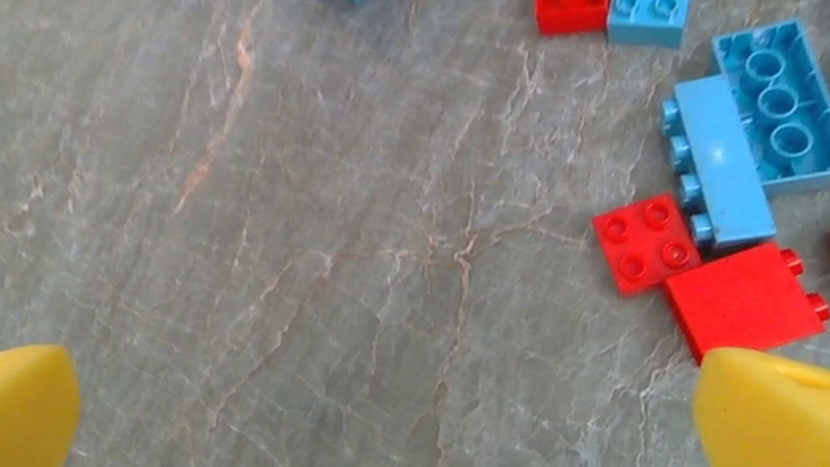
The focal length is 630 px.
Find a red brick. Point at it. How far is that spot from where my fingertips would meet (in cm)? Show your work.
Where the fingertips would meet: at (384, 375), depth ≈ 9.4 cm
Red brick: at (741, 301), depth ≈ 21.0 cm
Forward = object depth - fingertip depth = 21.0 - 9.4 = 11.6 cm
Right of the fingertips ≈ 12.3 cm
Down from the fingertips ≈ 1.8 cm
Straight-line distance = √(forward² + right² + down²) = √(11.6² + 12.3² + 1.8²) = 17.0 cm
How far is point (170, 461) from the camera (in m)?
0.301
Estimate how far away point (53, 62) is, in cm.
44.2
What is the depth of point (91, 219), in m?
0.376
